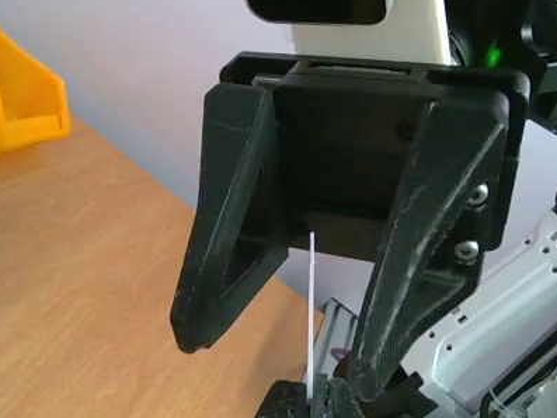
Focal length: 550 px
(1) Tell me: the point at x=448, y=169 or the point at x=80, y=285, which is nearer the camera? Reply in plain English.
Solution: The point at x=448, y=169 is closest.
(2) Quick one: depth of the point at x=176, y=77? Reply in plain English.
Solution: About 790 millimeters.
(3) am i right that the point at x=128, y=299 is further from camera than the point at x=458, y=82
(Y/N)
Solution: Y
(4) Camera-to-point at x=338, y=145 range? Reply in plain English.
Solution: 175 millimeters.
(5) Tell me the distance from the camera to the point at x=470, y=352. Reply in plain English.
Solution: Depth: 468 millimeters.
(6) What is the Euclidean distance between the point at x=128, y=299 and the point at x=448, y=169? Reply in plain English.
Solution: About 488 millimeters, straight-line.
